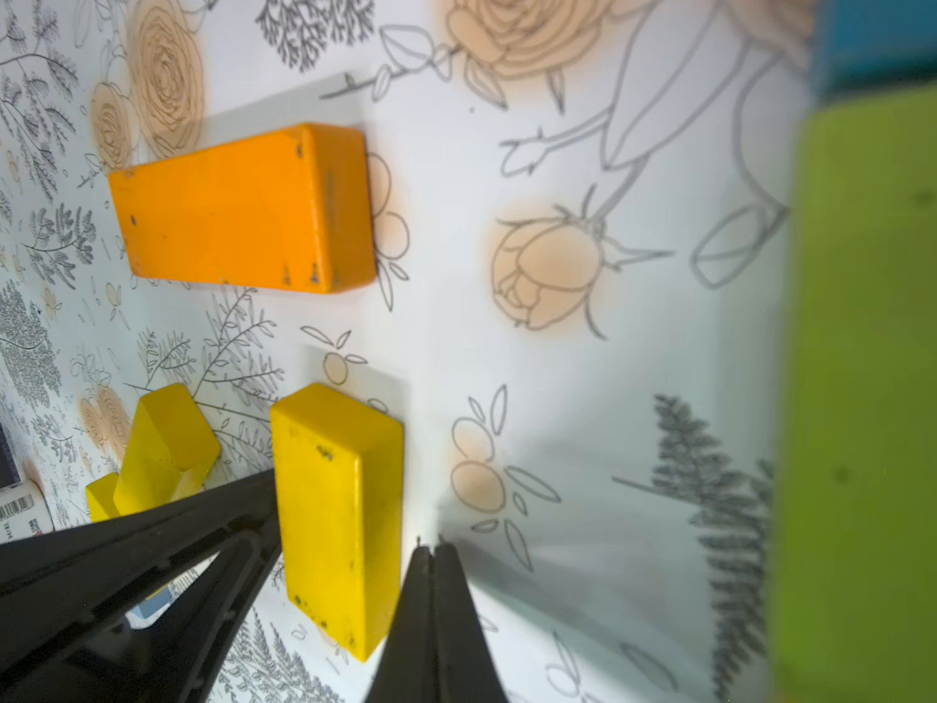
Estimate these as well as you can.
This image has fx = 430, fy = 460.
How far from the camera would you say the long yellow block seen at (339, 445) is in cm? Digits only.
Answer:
8.8
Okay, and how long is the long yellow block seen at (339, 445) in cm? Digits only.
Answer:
6.0
